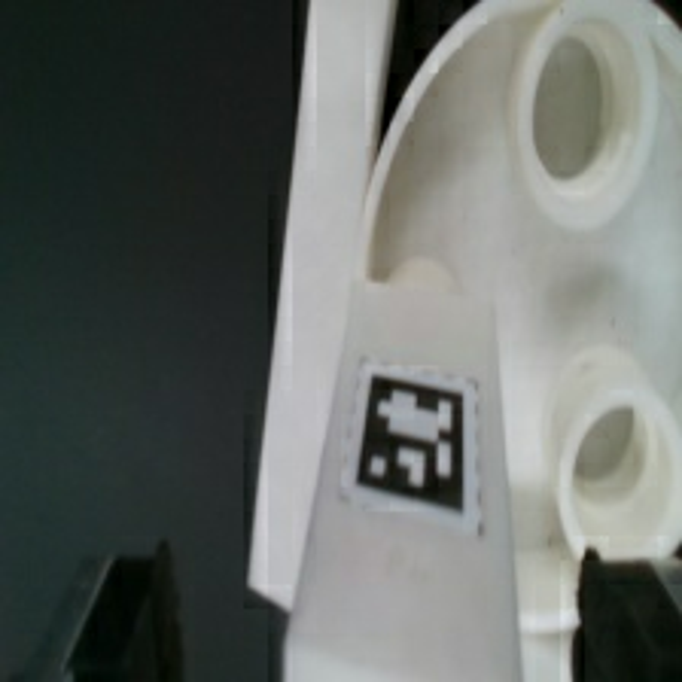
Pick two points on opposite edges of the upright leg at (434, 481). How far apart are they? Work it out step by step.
Physical span: about 3.7 cm
Edges: (318, 481), (506, 481)
Span in pixels = 506 - 318 = 188 px
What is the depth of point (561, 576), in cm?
15.0
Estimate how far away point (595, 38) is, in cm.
13.2
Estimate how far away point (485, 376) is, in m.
0.111
